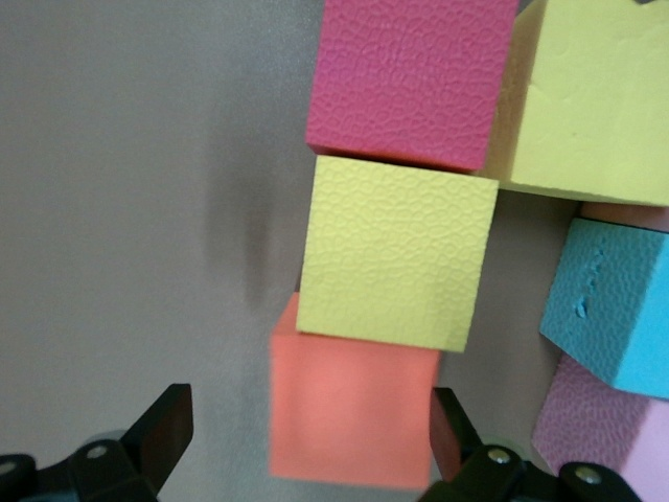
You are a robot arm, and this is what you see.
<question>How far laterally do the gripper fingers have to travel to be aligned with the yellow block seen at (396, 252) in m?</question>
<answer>right 0.030</answer>
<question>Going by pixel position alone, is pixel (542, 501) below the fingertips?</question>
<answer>yes</answer>
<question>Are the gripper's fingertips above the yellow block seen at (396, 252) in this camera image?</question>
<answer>no</answer>
